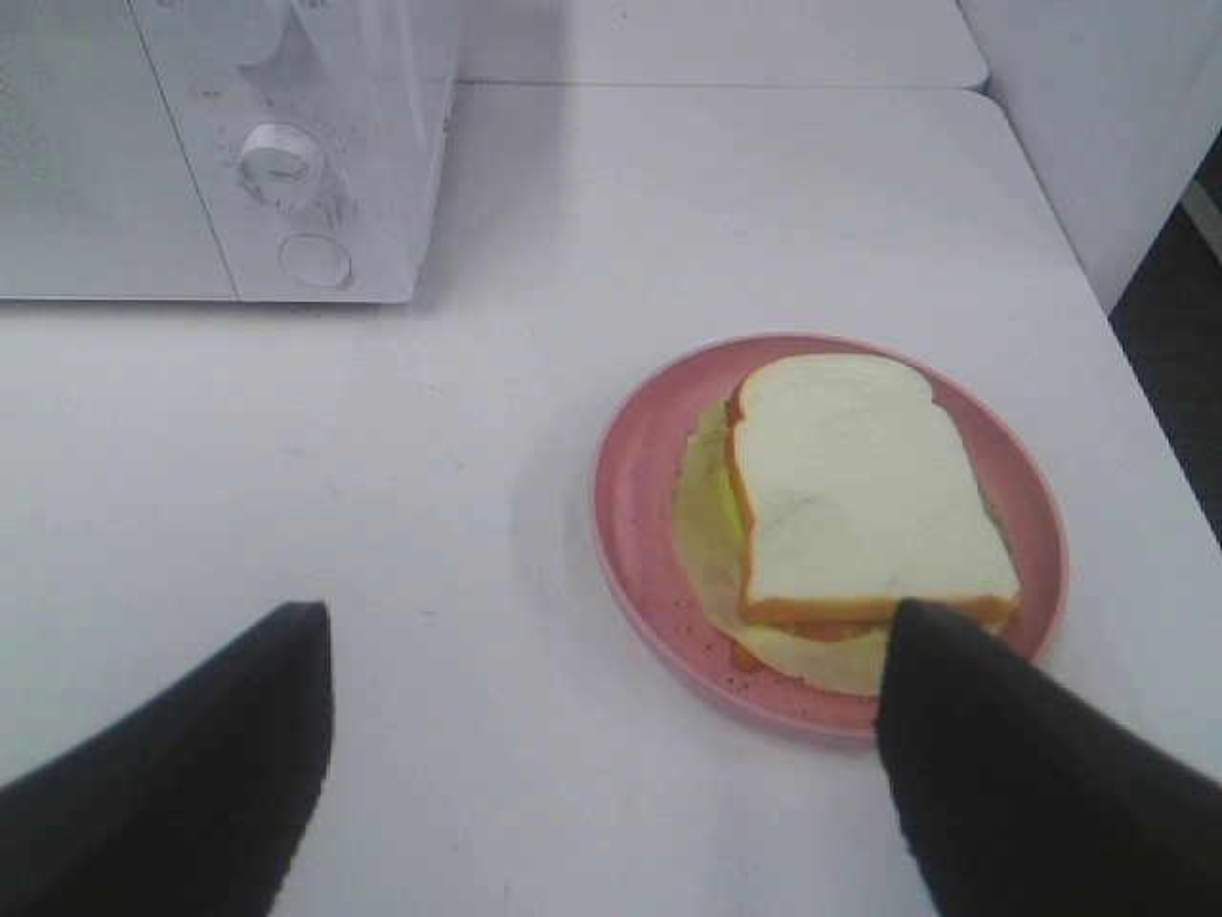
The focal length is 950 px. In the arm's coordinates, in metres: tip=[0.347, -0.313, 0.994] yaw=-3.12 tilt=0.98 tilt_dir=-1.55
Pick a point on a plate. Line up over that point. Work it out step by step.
Plate: pixel (642, 447)
Going straight down, the gripper lands: below the picture
Offset right in the picture ≈ 0.027 m
Offset up in the picture ≈ 0.212 m
Picture right, in the arm's axes = (cos(yaw), sin(yaw)) = (cos(-3.12), sin(-3.12)) = (-1.000, -0.022)
Picture up, in the arm's axes = (-sin(yaw), cos(yaw)) = (0.022, -1.000)
Move = offset right × picture right + offset up × picture up = 0.027 × (-1.000, -0.022) + 0.212 × (0.022, -1.000) = (-0.022, -0.213) m
Target = tip + move = (0.347, -0.313) + (-0.022, -0.213) = (0.325, -0.526) m
Length of the move = √((-0.022)² + (-0.213)²) = 0.214 m
Lined up to begin with (within 0.02 m)? 0.214 ≥ 0.02, so no
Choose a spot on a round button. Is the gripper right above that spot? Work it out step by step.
Round button: pixel (312, 258)
Going straight down, the gripper lands: below the picture
Offset right in the picture ≈ -0.142 m
Offset up in the picture ≈ 0.310 m
Picture right, in the arm's axes = (cos(yaw), sin(yaw)) = (cos(-3.12), sin(-3.12)) = (-1.000, -0.022)
Picture up, in the arm's axes = (-sin(yaw), cos(yaw)) = (0.022, -1.000)
Move = offset right × picture right + offset up × picture up = -0.142 × (-1.000, -0.022) + 0.310 × (0.022, -1.000) = (0.149, -0.307) m
Target = tip + move = (0.347, -0.313) + (0.149, -0.307) = (0.496, -0.620) m
Length of the move = √(0.149² + (-0.307)²) = 0.341 m
Lined up (within 0.02 m)? 0.341 ≥ 0.02, so no
